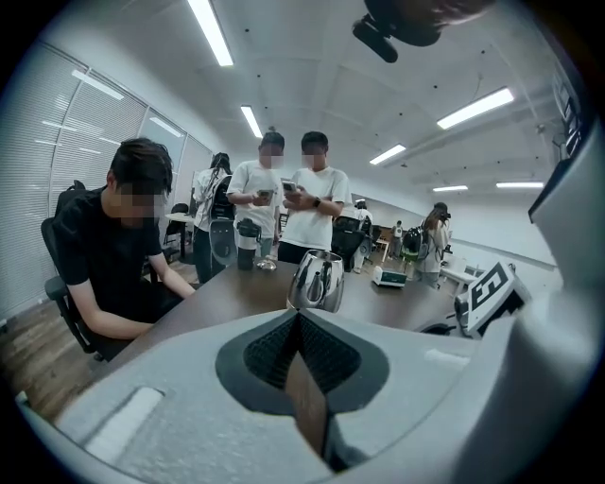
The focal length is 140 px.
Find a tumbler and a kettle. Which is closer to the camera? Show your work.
Tumbler: pixel (248, 244), depth ≈ 55.9 cm
Kettle: pixel (317, 281), depth ≈ 29.0 cm
Comparison: 29.0 < 55.9
Closer: kettle
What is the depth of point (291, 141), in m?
4.108
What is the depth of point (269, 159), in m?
1.018
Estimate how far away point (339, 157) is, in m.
4.292
